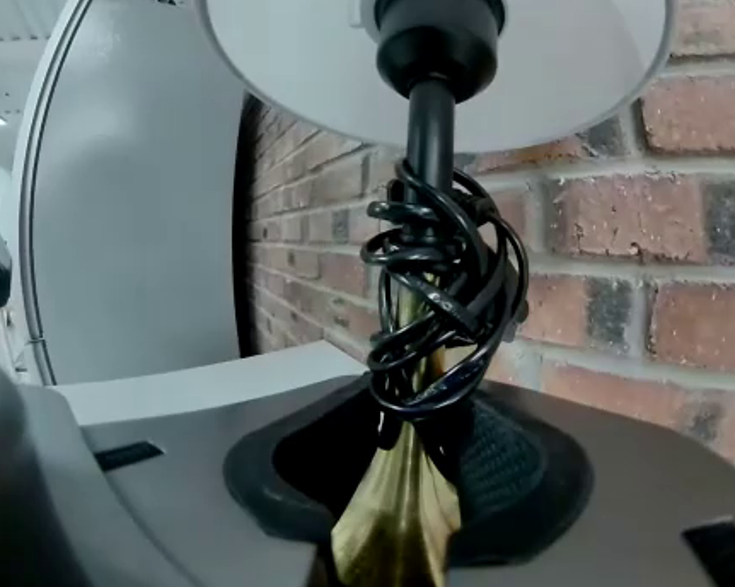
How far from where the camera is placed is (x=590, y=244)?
4.50 inches

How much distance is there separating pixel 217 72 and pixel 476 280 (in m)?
0.815

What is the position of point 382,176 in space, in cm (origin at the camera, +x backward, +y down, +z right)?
(-25.0, -12.1, 1.4)

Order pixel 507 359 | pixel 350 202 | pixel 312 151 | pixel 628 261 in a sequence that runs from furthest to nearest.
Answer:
pixel 312 151
pixel 350 202
pixel 507 359
pixel 628 261

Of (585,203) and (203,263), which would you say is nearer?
(585,203)

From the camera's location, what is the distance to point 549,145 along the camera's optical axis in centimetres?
12.0

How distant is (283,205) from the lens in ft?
1.606

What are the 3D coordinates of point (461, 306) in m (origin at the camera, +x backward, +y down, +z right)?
(-0.078, 0.005, 0.029)

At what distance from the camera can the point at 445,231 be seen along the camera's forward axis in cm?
8.2

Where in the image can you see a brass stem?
(398,517)

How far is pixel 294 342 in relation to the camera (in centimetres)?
51.9

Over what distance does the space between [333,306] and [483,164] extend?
270mm

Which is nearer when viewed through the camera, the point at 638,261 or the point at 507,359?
the point at 638,261

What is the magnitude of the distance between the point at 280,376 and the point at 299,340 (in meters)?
0.197

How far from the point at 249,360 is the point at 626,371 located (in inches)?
14.84

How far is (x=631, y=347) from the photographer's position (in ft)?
0.339

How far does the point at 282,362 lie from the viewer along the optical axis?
1.091ft

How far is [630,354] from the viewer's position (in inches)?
4.11
